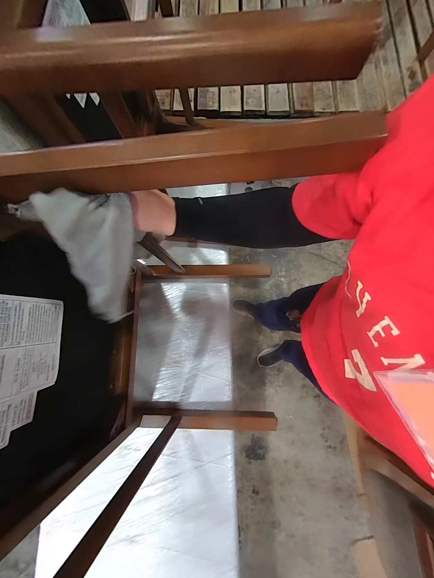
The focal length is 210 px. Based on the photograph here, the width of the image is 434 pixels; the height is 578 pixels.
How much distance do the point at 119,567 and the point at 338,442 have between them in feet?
3.86

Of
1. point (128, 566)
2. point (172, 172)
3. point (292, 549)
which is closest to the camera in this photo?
point (172, 172)

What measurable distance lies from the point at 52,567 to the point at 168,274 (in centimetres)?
79.7

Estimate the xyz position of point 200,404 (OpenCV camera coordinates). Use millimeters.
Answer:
(-46, 331, 601)

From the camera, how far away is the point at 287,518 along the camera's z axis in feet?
3.80

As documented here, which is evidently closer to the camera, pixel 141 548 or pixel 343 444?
pixel 141 548

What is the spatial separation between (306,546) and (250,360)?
3.314ft

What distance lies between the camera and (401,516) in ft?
2.87

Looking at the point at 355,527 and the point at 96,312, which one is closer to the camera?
the point at 96,312

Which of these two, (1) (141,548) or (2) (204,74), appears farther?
(1) (141,548)

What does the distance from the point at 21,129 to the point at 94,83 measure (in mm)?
144

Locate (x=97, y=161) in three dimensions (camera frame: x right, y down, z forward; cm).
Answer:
(-10.6, -11.4, 18.6)

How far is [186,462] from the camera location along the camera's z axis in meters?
0.57

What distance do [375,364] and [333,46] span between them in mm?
313

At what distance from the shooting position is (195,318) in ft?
2.11

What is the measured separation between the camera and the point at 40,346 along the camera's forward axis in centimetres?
31.9

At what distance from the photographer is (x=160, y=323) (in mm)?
629

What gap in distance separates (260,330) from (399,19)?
166.2 cm

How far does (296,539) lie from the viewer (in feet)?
3.72

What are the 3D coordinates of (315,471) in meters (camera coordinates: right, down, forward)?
(0.562, 1.037, 1.189)

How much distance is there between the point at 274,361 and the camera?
1265 mm

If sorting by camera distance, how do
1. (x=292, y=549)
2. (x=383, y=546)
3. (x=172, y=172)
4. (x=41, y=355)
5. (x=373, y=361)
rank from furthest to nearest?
(x=292, y=549) → (x=383, y=546) → (x=41, y=355) → (x=373, y=361) → (x=172, y=172)

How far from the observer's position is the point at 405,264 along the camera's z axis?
0.17 metres
